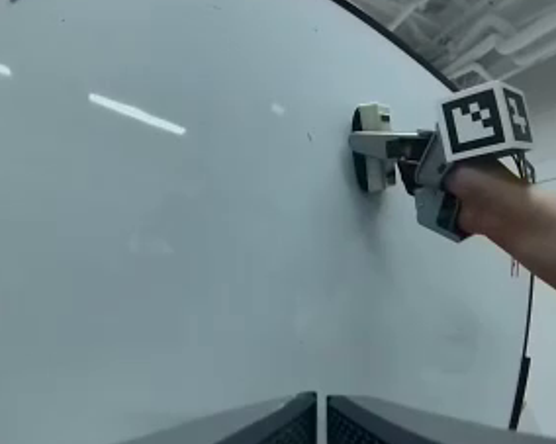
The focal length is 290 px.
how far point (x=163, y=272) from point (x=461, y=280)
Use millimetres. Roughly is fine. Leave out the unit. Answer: 508
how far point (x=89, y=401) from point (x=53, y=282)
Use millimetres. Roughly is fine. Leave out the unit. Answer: 117
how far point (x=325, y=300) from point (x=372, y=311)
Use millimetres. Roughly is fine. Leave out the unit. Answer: 84
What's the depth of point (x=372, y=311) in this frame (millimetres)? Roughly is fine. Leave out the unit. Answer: 384
